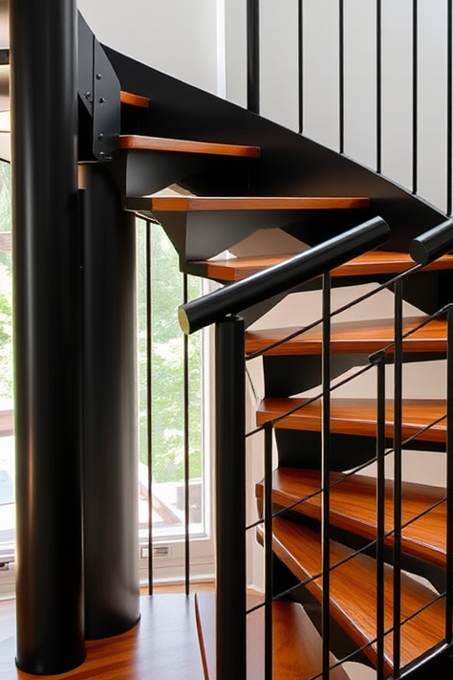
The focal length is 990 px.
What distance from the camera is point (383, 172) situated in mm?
3668

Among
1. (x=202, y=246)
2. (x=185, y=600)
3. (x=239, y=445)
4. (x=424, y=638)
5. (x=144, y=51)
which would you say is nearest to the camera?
(x=239, y=445)

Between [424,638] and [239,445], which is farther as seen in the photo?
[424,638]

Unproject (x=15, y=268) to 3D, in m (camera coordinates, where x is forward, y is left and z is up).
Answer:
(2.56, 0.54, 0.19)

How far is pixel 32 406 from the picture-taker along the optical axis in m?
2.56

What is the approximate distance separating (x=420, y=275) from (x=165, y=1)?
78.2 inches

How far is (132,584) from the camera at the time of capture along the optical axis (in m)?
2.87

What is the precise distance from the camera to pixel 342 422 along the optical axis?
2342mm

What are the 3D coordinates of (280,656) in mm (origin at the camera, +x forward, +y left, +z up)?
(2448, -132, -747)

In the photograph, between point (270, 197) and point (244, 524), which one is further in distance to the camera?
point (270, 197)

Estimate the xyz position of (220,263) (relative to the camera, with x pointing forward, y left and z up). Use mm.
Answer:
(2512, 15, 196)

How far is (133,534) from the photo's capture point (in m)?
2.85

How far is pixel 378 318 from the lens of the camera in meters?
3.87

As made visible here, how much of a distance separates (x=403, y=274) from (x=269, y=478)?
441 mm

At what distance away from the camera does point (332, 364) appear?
8.44 ft

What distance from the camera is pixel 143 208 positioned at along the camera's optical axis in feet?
8.31

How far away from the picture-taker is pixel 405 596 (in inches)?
87.8

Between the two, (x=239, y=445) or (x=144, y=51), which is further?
(x=144, y=51)

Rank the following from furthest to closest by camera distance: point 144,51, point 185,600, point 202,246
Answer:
point 144,51, point 185,600, point 202,246

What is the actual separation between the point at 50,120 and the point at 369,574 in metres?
1.35

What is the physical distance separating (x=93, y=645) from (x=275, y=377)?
0.89m

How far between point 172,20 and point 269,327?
1368 mm

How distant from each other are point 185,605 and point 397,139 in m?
1.81
